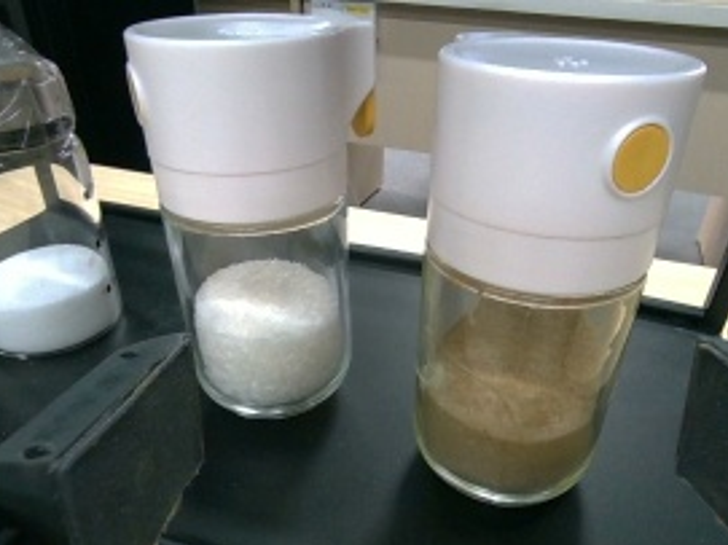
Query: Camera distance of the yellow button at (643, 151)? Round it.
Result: Approx. 0.12 metres
